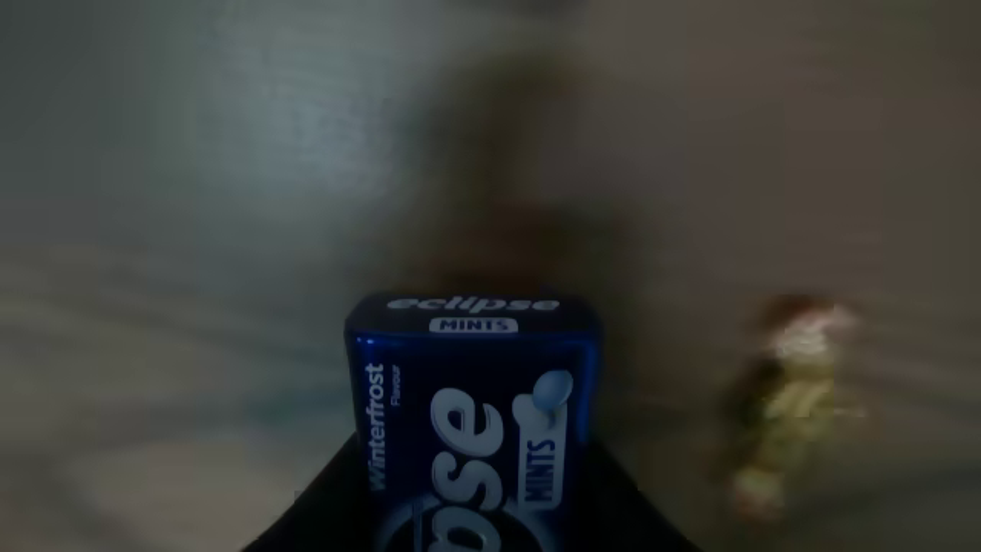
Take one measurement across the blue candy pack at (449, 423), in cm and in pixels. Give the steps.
True size ≈ 3.2 cm
Edge pixels: (357, 423), (587, 423)
Apparent size = 587 - 357 = 230 px
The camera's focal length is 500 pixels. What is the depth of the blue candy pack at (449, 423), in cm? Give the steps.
Distance from the camera = focal length * true size / apparent size = 500 * 3.2 / 230 = 7.0 cm
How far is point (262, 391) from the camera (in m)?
0.118
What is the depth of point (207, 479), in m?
0.123
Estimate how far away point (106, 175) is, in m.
0.104
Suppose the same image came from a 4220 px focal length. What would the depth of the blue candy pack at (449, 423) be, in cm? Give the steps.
Distance from the camera = focal length * true size / apparent size = 4220 * 3.2 / 230 = 58.7 cm
